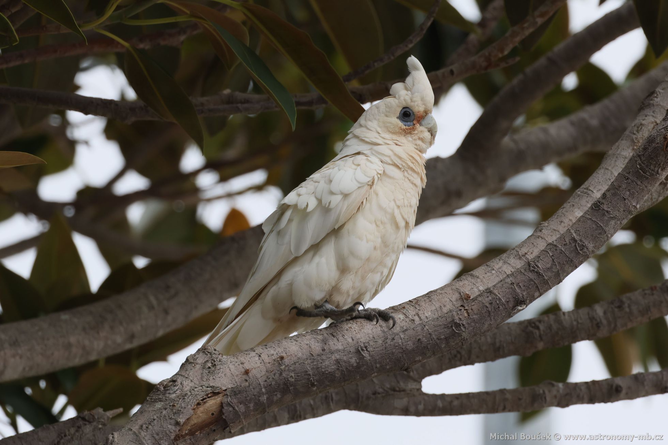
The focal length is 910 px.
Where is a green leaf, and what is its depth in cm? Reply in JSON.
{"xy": [160, 91], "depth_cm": 91.1}
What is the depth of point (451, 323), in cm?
78.6
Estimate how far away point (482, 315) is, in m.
0.788
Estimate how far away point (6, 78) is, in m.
1.042
